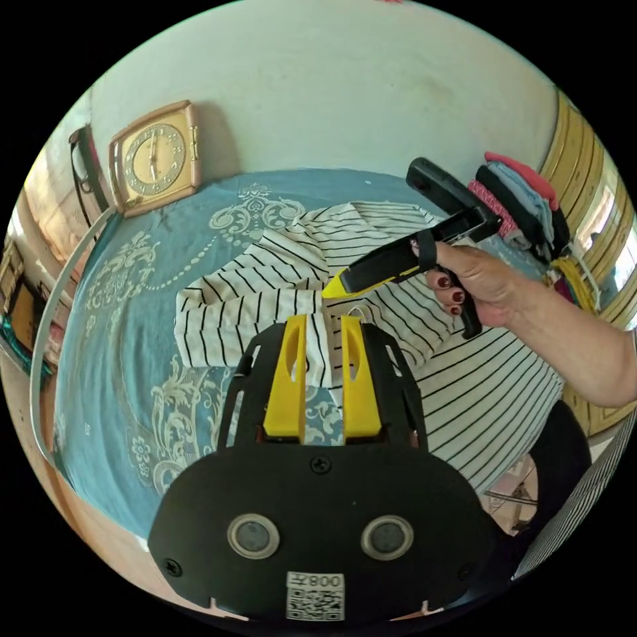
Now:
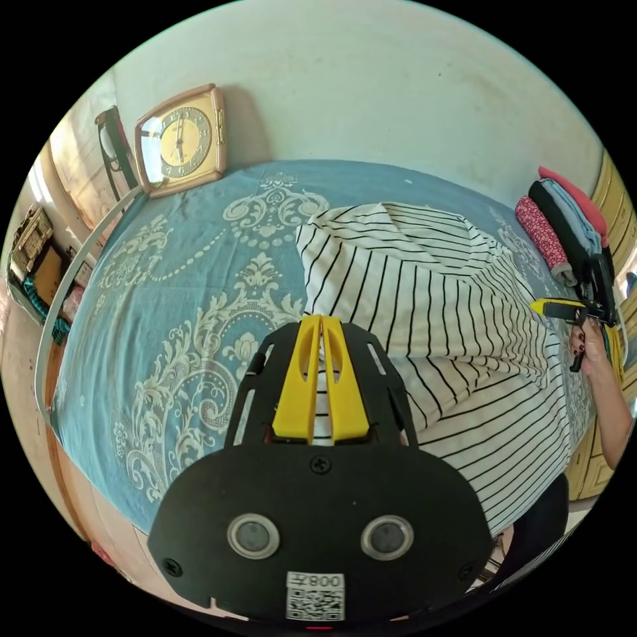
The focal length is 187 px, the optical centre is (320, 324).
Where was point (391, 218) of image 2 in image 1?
[360, 214]
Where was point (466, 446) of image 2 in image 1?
[460, 377]
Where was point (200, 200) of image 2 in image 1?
[181, 213]
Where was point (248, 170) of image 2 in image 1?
[222, 184]
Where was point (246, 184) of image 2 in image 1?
[224, 196]
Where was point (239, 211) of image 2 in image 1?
[224, 220]
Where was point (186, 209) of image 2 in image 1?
[168, 223]
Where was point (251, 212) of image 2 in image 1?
[236, 219]
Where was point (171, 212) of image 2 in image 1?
[152, 228]
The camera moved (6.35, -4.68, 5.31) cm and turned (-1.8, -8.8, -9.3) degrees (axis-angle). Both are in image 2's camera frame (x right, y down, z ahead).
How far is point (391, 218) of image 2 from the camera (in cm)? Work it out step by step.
In image 1: (360, 214)
Lens distortion: too large to triangulate
Depth by eye ≈ 38.5 cm
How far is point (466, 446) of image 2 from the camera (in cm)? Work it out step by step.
In image 1: (460, 377)
Lens distortion: too large to triangulate
Depth by eye ≈ 19.0 cm
